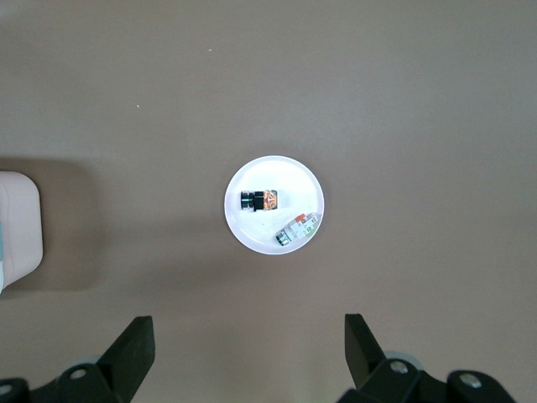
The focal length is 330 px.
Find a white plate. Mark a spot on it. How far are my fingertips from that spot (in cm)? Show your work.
Where the fingertips would meet: pixel (249, 321), depth ≈ 16.4 cm
White plate: pixel (282, 174), depth ≈ 60.9 cm
Forward = object depth - fingertip depth = 60.9 - 16.4 = 44.5 cm
Right of the fingertips ≈ 3.3 cm
Down from the fingertips ≈ -11.3 cm
Total distance = √(forward² + right² + down²) = √(44.5² + 3.3² + (-11.3)²) = 46.0 cm
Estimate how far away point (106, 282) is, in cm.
63.9
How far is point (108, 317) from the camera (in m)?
0.647
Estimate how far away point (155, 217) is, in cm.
62.4
